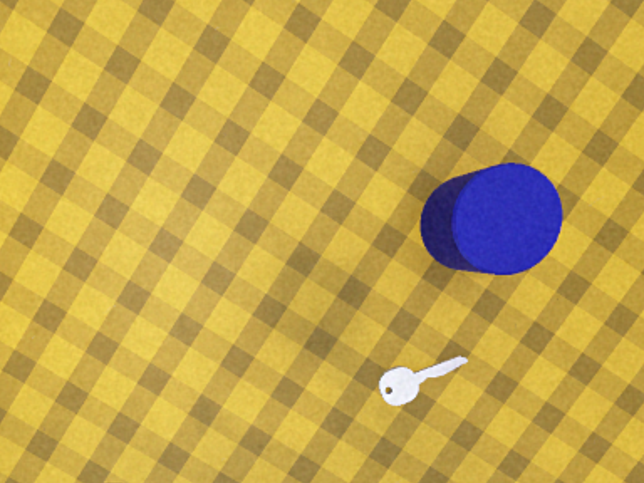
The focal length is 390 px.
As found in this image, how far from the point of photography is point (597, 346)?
0.239 metres

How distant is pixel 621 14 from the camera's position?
0.240m

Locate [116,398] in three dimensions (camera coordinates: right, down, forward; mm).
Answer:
(-107, 82, 180)

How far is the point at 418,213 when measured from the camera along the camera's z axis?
217 millimetres

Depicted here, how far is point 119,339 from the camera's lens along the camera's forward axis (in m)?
0.181

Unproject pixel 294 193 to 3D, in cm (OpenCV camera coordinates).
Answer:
(-1.7, -2.3, 20.2)

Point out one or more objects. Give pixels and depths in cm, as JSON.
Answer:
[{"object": "cylinder", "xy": [492, 220], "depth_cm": 19.0}, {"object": "key", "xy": [410, 379], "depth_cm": 21.3}]

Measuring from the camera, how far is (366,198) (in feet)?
0.692

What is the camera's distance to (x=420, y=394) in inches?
8.56

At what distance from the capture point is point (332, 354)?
20.7cm

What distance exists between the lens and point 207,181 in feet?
0.631

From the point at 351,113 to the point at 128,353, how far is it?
0.541 feet
